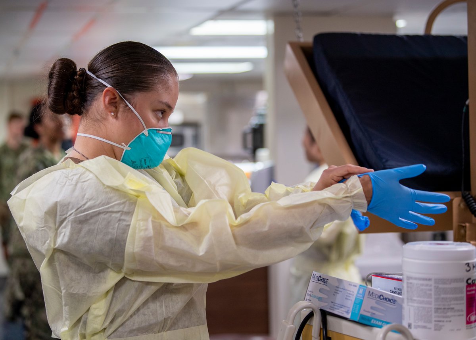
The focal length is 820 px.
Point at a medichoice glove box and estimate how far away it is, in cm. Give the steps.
Pixel: (354, 301)
Edge pixels: (308, 287), (401, 315)
Span in pixels = √((401 - 308)² + (315 - 287)²) = 97 px
Real span ≈ 17.5 cm
Distance from the camera = focal length × real span / span in pixels = 820 × 17.5 / 97 = 147.9 cm
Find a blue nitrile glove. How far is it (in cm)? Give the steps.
Pixel: (403, 197)
Edge pixels: (359, 175), (444, 212)
Span in pixels = √((444 - 359)² + (212 - 175)²) = 93 px
Real span ≈ 17.8 cm
Distance from the camera = focal length × real span / span in pixels = 820 × 17.8 / 93 = 156.9 cm
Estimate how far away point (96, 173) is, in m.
1.532
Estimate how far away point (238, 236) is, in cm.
151.3
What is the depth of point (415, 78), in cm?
199.6
